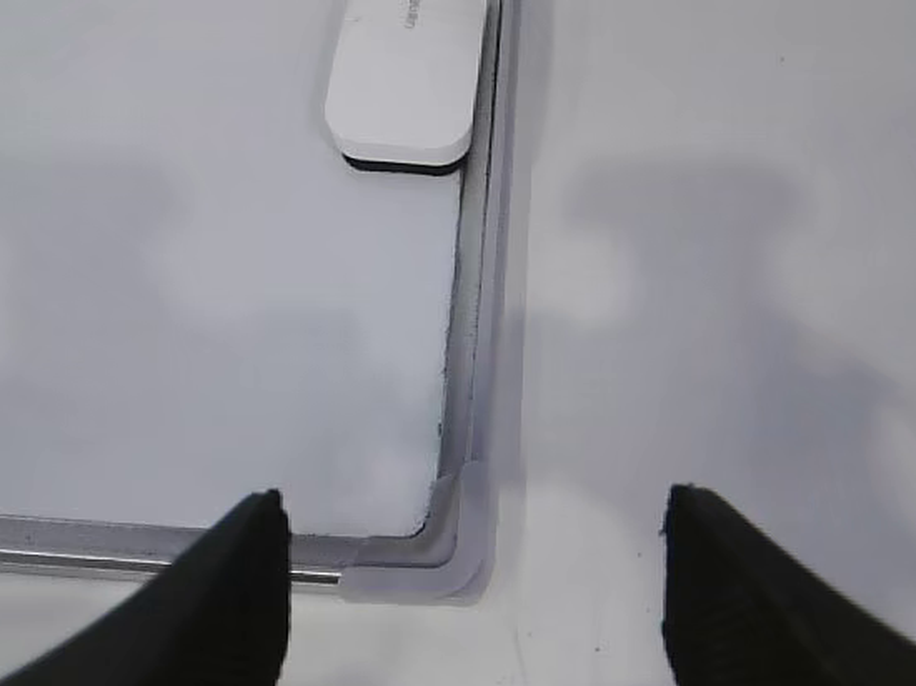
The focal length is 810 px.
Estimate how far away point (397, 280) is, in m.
0.325
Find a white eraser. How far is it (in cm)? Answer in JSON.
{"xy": [402, 90], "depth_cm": 34.4}
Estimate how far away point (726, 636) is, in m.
0.096
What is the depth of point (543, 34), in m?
0.393
